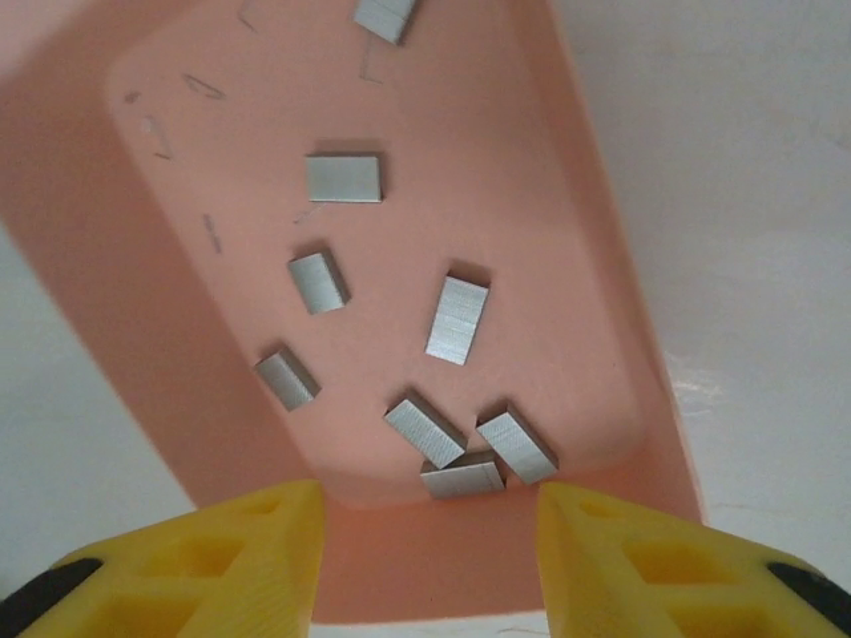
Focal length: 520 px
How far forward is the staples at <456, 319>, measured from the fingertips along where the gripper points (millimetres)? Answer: About 68 millimetres, forward only.
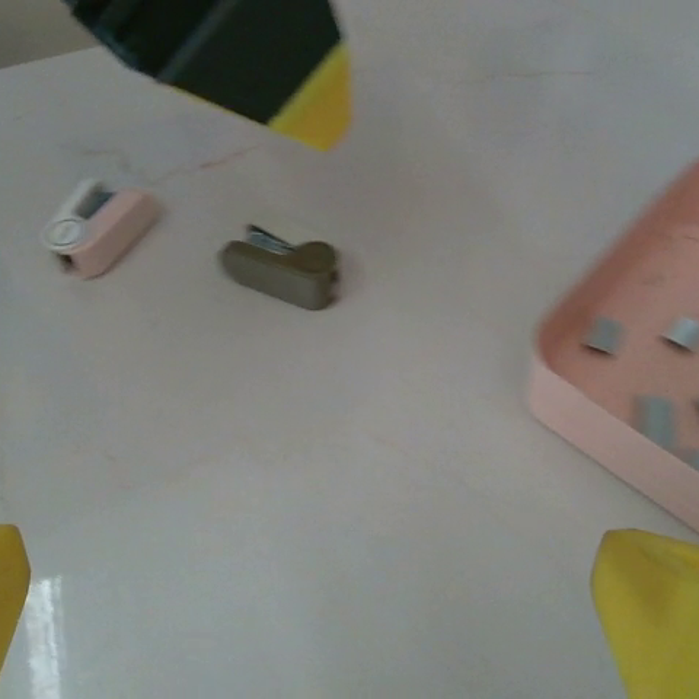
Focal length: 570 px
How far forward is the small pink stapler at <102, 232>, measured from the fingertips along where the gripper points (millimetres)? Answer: About 245 millimetres, forward only.
